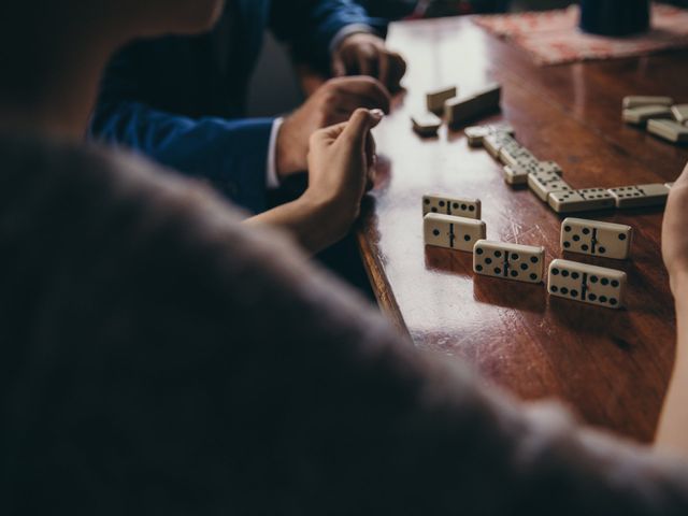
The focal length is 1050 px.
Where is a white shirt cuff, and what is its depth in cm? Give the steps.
Position in the image: (273, 156)
Endpoints: (271, 189), (276, 118)
Apparent size = √((276 - 271)² + (189 - 118)²) = 71 px
Physical size ≈ 7.2 cm
Distance from the camera = focal length × physical size / apparent size = 1050 × 7.2 / 71 = 106.5 cm
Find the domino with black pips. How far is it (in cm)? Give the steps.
Position in the image: (587, 284)
Endpoints: (548, 274), (625, 291)
Apparent size = √((625 - 548)² + (291 - 274)²) = 79 px
Physical size ≈ 5.7 cm
Distance from the camera = focal length × physical size / apparent size = 1050 × 5.7 / 79 = 75.8 cm
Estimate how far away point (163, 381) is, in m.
0.514
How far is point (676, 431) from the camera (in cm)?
61.8
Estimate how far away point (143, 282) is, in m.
0.513
